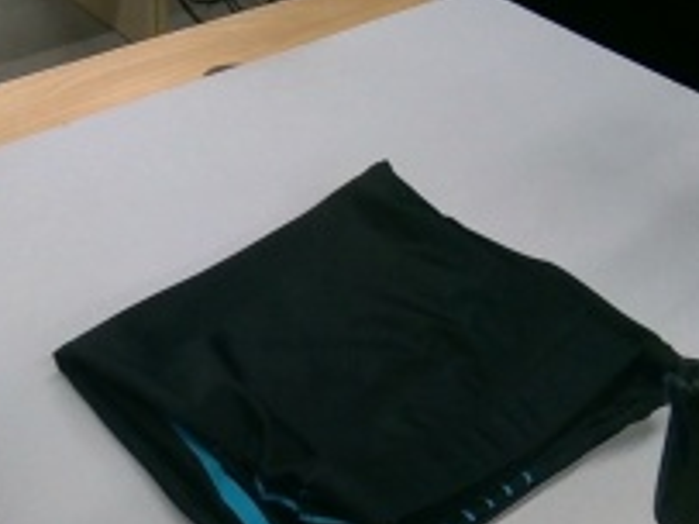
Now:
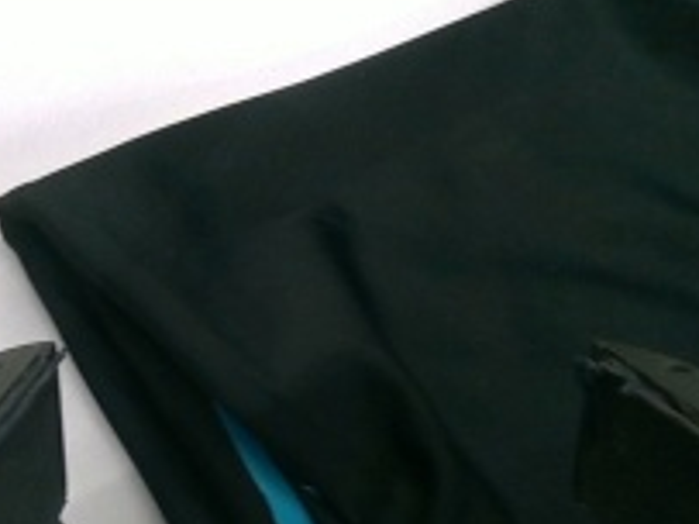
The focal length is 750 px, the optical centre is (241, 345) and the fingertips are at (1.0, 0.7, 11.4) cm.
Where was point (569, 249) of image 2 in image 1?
[337, 331]
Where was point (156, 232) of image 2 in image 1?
[133, 352]
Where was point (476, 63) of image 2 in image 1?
[288, 249]
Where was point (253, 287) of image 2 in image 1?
[180, 367]
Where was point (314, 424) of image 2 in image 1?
[212, 418]
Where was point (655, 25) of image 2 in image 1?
[376, 216]
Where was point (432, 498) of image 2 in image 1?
[263, 438]
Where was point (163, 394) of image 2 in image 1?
[146, 423]
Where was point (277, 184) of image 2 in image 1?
[191, 323]
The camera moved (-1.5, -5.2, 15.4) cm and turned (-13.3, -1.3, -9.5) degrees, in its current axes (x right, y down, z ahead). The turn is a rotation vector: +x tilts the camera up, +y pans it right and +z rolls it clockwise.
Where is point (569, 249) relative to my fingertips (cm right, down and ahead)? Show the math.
In image 1: (337, 331)
Lens distortion: small
With the camera's turn undone = (337, 331) rotated by (13.3, 1.3, 9.5) degrees = (373, 172)
Parallax in x = 373 - 569 = -196 px
Pixels from centre = 373 - 241 = 132 px
Depth = (focal length * move right - pixels from centre * move ahead) / parallax = (750 * (-1.5) - 132 * 15.4) / (-196) = (-1125 - 2032.8) / (-196) = -3157.8 / (-196) = 16.1 cm
Right of the camera = (x - centre x) * depth / focal length = (569 - 241) * 16.1 / 750 = 7.0 cm
Down from the camera = (y - centre y) * depth / focal length = (249 - 345) * 16.1 / 750 = -2.1 cm
From the fingertips = (right, down, depth) - fingertips = (7.0, -2.1, 16.1) - (1.0, 0.7, 11.4) = (6.0, -2.8, 4.7) cm
Is that point where the fingertips would close? no
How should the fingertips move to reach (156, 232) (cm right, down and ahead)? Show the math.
In image 1: (133, 352)
Lens distortion: small
With the camera's turn undone = (133, 352) rotated by (13.3, 1.3, 9.5) degrees = (163, 159)
Parallax in y = 159 - 232 = -73 px
Pixels from centre = 159 - 345 = -186 px
Depth = (focal length * move down - pixels from centre * move ahead) / parallax = (750 * (-5.2) - (-186) * 15.4) / (-73) = (-3900 - (-2864.4)) / (-73) = -1035.6 / (-73) = 14.2 cm
Right of the camera = (x - centre x) * depth / focal length = (156 - 241) * 14.2 / 750 = -1.6 cm
Down from the camera = (y - centre y) * depth / focal length = (232 - 345) * 14.2 / 750 = -2.1 cm
From the fingertips = (right, down, depth) - fingertips = (-1.6, -2.1, 14.2) - (1.0, 0.7, 11.4) = (-2.6, -2.8, 2.8) cm
Is that point where the fingertips would close? no
